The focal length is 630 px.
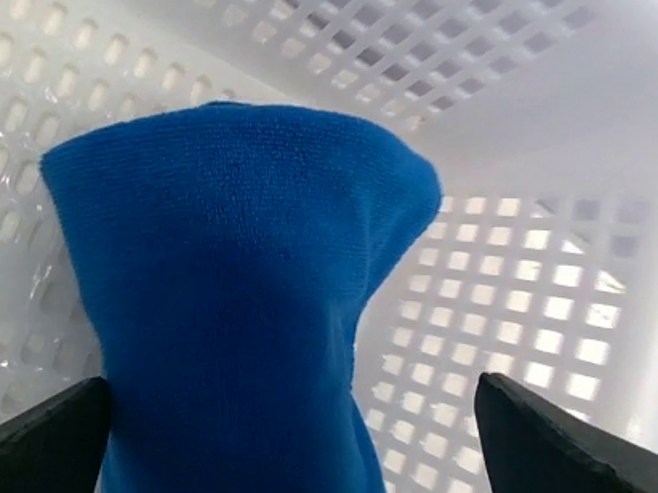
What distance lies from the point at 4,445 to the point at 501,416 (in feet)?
0.307

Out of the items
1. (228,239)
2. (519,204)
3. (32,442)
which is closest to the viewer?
(32,442)

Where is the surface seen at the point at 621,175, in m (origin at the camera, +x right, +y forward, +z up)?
(0.082, 0.176, 0.020)

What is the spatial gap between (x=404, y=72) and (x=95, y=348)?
132 millimetres

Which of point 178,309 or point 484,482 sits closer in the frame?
point 178,309

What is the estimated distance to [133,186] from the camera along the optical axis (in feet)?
0.423

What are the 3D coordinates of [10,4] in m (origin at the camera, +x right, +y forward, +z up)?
(-0.093, 0.184, 0.071)

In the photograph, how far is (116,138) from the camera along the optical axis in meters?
0.130

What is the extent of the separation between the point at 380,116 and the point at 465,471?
0.126 meters

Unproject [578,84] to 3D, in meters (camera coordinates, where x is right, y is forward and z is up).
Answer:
(0.071, 0.180, 0.046)

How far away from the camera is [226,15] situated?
20.2 centimetres

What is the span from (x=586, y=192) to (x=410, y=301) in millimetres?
70

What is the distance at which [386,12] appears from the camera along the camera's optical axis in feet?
0.610

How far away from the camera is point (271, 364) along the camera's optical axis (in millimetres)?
129

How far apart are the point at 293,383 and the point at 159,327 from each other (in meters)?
0.030

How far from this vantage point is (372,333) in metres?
0.229

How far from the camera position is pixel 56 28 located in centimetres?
19.0

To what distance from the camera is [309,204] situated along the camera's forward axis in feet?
0.442

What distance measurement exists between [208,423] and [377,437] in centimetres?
9.6

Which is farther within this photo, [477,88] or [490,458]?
[477,88]

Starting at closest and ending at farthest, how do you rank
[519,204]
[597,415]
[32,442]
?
[32,442] < [597,415] < [519,204]

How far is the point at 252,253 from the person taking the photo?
12.8cm

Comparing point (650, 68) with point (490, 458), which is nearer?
point (490, 458)
